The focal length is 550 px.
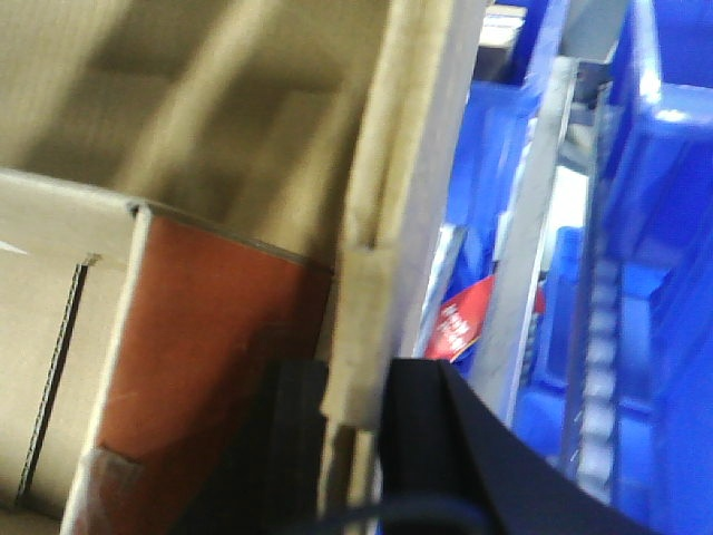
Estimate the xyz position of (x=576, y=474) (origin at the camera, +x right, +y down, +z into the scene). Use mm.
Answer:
(159, 162, 402)

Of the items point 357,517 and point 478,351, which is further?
point 478,351

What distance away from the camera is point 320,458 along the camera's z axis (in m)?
0.081

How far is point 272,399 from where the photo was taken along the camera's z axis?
9.2 centimetres

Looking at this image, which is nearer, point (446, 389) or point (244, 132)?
point (446, 389)

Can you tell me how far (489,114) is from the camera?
478mm

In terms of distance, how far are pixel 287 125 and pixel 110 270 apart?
0.365 ft

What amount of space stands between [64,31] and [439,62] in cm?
27.9

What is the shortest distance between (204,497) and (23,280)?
9.73 inches

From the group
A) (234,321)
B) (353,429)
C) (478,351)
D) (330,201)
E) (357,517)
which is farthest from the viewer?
(478,351)

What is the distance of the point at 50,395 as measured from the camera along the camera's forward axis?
10.35 inches

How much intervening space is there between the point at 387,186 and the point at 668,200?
19.20 inches

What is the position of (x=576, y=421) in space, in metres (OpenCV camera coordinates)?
(0.175, 0.136, 0.442)

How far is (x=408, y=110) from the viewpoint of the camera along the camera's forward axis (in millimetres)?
92

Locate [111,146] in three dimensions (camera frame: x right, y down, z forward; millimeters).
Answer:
(-126, -54, 287)

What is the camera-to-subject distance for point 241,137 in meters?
0.280

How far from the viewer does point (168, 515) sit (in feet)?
0.466

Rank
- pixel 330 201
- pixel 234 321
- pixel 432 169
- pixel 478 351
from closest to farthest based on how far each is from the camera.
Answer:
pixel 432 169 < pixel 234 321 < pixel 330 201 < pixel 478 351

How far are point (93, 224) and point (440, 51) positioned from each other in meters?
0.110

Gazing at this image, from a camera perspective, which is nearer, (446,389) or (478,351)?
(446,389)

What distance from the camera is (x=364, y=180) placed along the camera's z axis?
8.9 centimetres

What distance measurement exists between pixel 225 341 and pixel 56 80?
0.221m

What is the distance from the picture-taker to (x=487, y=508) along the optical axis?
6.4cm
